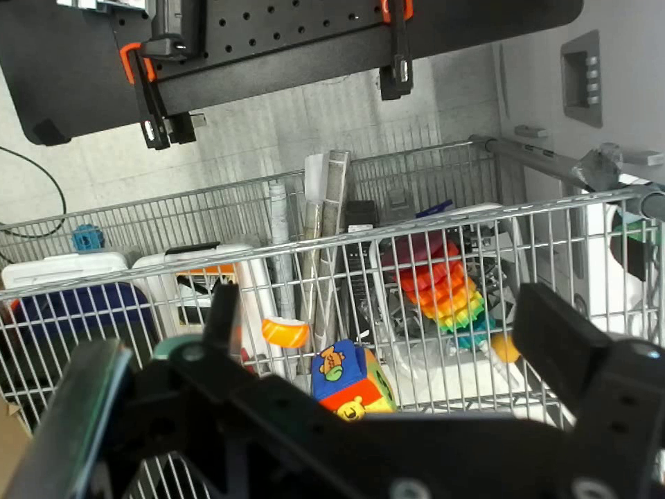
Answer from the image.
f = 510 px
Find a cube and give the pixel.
(345, 380)
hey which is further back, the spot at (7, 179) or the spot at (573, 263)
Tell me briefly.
The farther one is the spot at (7, 179).
